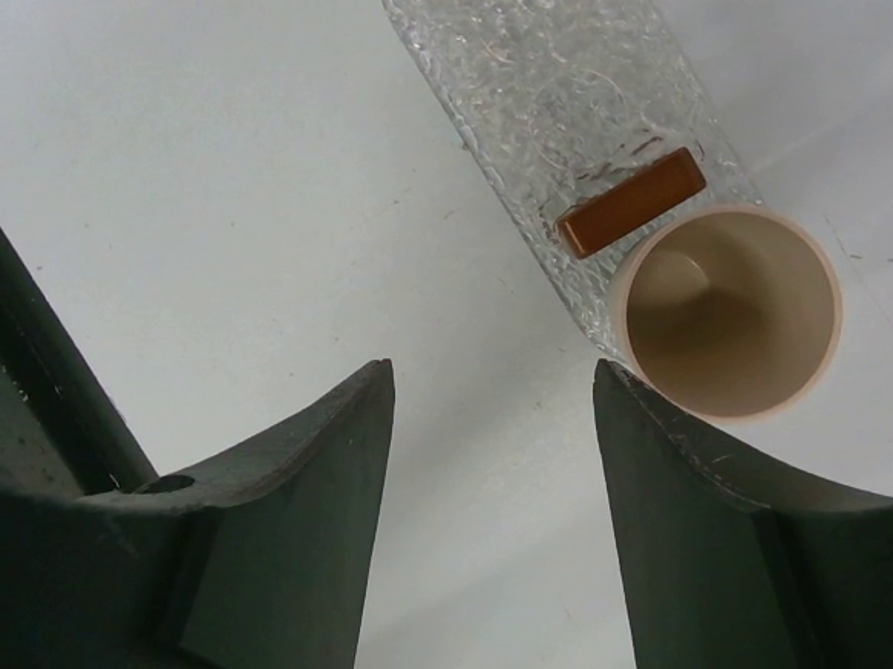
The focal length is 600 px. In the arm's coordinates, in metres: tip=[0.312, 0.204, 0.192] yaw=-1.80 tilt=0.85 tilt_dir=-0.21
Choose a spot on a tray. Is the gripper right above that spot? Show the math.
Tray: at (523, 57)
Spot straight below the gripper: (504, 325)
Offset right in the image ~ 0.011 m
Offset up in the image ~ 0.139 m
Image right, in the arm's axes = (cos(yaw), sin(yaw)) = (cos(-1.80), sin(-1.80)) = (-0.227, -0.974)
Image up, in the arm's axes = (-sin(yaw), cos(yaw)) = (0.974, -0.227)
Move = offset right * image right + offset up * image up = 0.011 * (-0.227, -0.974) + 0.139 * (0.974, -0.227) = (0.133, -0.042) m
Goal = tip + move = (0.312, 0.204) + (0.133, -0.042) = (0.445, 0.162) m
Length of the move = sqrt(0.133**2 + (-0.042)**2) = 0.139 m
Lined up (within 0.02 m)? 0.139 >= 0.02, so no
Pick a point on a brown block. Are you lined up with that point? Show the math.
Brown block: at (631, 202)
Spot straight below the gripper: (504, 325)
Offset right in the image ~ 0.052 m
Offset up in the image ~ 0.054 m
Image right, in the arm's axes = (cos(yaw), sin(yaw)) = (cos(-1.80), sin(-1.80)) = (-0.227, -0.974)
Image up, in the arm's axes = (-sin(yaw), cos(yaw)) = (0.974, -0.227)
Move = offset right * image right + offset up * image up = 0.052 * (-0.227, -0.974) + 0.054 * (0.974, -0.227) = (0.041, -0.063) m
Goal = tip + move = (0.312, 0.204) + (0.041, -0.063) = (0.353, 0.141) m
Length of the move = sqrt(0.041**2 + (-0.063)**2) = 0.075 m
Lined up (within 0.02 m)? 0.075 >= 0.02, so no
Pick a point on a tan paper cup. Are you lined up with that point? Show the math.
Tan paper cup: at (732, 308)
Spot straight below the gripper: (504, 325)
Offset right in the image ~ 0.110 m
Offset up in the image ~ 0.010 m
Image right, in the arm's axes = (cos(yaw), sin(yaw)) = (cos(-1.80), sin(-1.80)) = (-0.227, -0.974)
Image up, in the arm's axes = (-sin(yaw), cos(yaw)) = (0.974, -0.227)
Move = offset right * image right + offset up * image up = 0.110 * (-0.227, -0.974) + 0.010 * (0.974, -0.227) = (-0.015, -0.109) m
Goal = tip + move = (0.312, 0.204) + (-0.015, -0.109) = (0.297, 0.095) m
Length of the move = sqrt((-0.015)**2 + (-0.109)**2) = 0.110 m
Lined up (within 0.02 m)? 0.110 >= 0.02, so no
